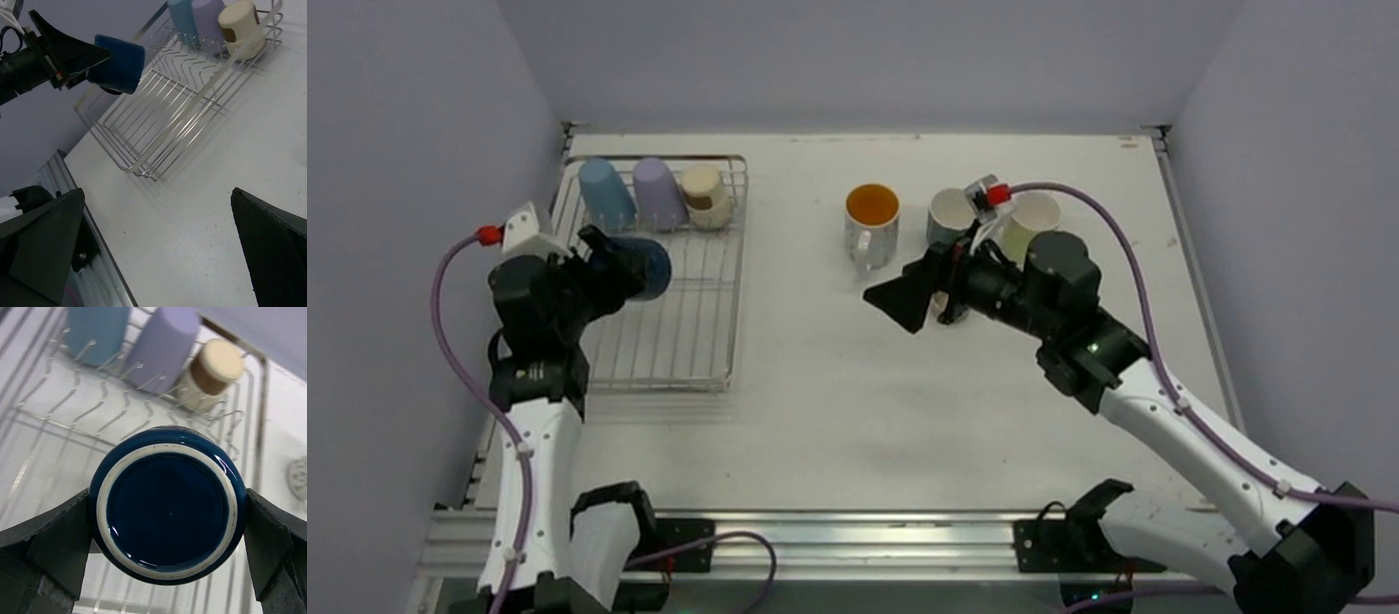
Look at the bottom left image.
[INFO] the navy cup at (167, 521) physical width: 8 cm.
